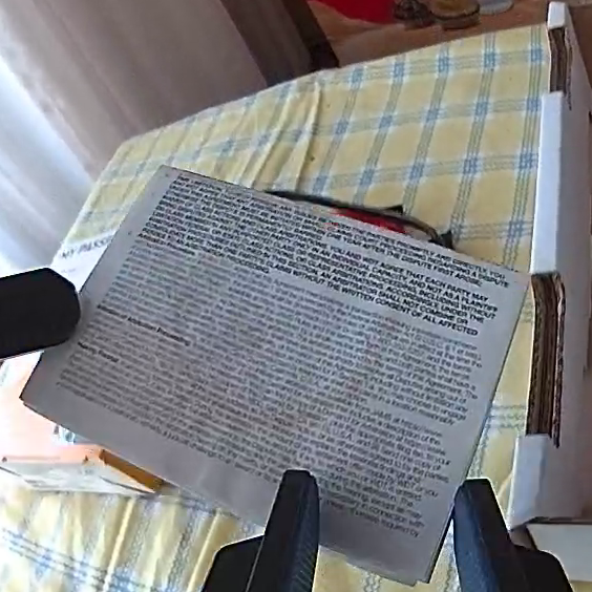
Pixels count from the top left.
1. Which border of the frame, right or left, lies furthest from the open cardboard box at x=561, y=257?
Left
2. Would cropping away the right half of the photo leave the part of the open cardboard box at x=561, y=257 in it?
No
